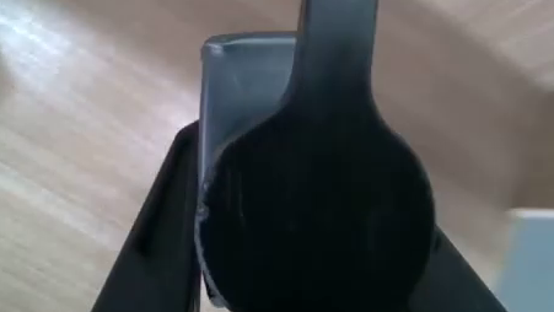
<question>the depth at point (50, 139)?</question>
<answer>Roughly 29.7cm</answer>
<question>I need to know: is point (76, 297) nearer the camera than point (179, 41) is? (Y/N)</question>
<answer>Y</answer>
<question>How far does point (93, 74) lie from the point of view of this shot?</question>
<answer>Roughly 31.5cm</answer>
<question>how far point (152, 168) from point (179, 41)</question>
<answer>Roughly 11.4cm</answer>
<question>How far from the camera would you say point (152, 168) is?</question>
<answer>Roughly 31.7cm</answer>
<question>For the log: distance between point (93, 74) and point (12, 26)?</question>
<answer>Roughly 7.4cm</answer>
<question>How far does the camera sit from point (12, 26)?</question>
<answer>Roughly 30.1cm</answer>
